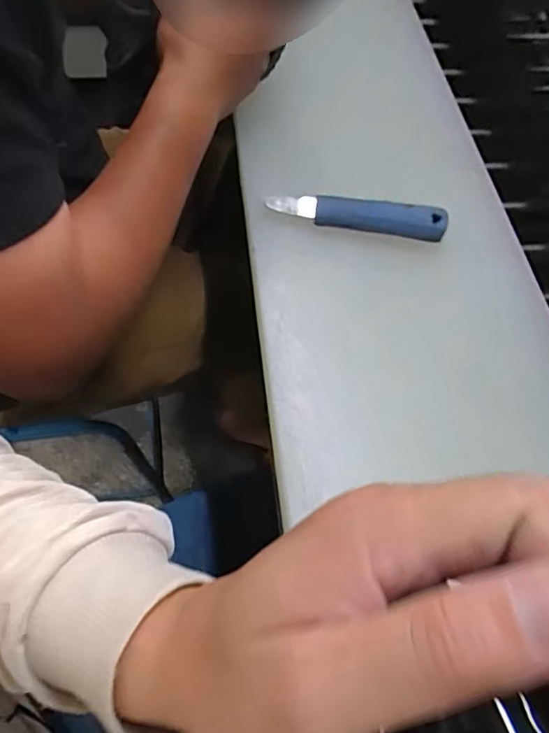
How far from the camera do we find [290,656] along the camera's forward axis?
0.14m

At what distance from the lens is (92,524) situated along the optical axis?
9.04 inches

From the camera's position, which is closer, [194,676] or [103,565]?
[194,676]

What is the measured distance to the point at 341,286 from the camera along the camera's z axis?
45.5cm

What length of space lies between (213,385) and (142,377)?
0.44m

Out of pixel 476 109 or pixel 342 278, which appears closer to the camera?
pixel 342 278

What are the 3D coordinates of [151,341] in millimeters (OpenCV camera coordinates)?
(-131, -26, 595)

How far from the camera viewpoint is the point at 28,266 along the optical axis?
12.27 inches

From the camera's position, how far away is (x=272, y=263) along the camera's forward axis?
0.46m

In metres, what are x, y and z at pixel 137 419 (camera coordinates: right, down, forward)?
(-0.285, 0.109, 1.157)

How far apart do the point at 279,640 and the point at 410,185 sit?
0.59m

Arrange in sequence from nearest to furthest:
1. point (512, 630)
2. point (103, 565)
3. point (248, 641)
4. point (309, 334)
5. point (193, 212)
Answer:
point (512, 630) < point (248, 641) < point (103, 565) < point (309, 334) < point (193, 212)

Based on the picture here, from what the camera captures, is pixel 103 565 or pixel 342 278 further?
pixel 342 278

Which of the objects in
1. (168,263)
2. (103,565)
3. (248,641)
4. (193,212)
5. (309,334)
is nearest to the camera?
(248,641)

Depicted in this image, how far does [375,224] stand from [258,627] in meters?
0.40

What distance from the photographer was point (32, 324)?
33.6 centimetres

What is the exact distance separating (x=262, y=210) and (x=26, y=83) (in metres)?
0.23

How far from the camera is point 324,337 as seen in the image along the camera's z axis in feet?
1.41

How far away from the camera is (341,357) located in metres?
0.43

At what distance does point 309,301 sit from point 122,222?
152 mm

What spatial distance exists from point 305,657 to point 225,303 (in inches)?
25.97

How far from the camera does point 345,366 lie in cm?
42.8

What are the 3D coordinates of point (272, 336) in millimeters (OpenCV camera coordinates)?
(-2, -23, 426)
